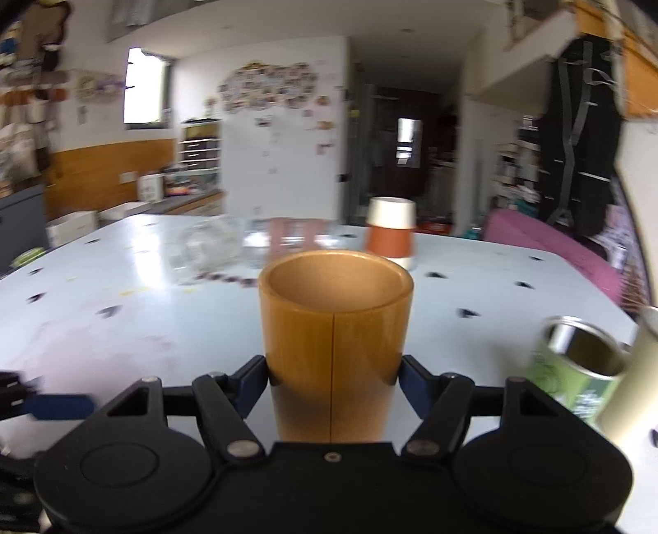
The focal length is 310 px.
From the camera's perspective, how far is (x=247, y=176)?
100.50 inches

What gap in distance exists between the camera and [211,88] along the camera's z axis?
223.6 centimetres

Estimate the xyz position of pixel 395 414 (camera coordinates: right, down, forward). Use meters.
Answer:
(0.044, 0.095, 0.209)

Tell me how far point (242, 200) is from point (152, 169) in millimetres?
929

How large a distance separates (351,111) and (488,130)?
1210 mm

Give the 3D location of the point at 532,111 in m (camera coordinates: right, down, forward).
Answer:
(1.448, -1.277, 1.629)

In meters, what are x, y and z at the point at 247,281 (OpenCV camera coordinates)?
(-0.118, -0.005, 0.403)

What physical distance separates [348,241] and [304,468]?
53.8cm

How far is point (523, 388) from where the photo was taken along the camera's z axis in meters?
0.076

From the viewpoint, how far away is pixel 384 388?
11.4 cm

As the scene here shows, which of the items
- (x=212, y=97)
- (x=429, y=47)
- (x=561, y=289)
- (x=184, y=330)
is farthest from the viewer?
(x=212, y=97)

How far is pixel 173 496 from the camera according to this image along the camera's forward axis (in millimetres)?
38

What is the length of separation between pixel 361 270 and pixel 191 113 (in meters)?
3.084

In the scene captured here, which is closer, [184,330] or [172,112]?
[184,330]

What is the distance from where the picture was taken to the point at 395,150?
4.077m

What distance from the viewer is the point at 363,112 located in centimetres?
355.9

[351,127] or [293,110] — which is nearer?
[293,110]

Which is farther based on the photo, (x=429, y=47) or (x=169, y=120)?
(x=169, y=120)

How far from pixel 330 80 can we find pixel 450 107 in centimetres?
175.9

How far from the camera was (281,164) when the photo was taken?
2.476 m

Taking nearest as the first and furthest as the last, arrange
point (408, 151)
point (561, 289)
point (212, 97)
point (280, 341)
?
1. point (280, 341)
2. point (561, 289)
3. point (212, 97)
4. point (408, 151)

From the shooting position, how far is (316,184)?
98.69 inches

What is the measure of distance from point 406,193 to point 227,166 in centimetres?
271.5
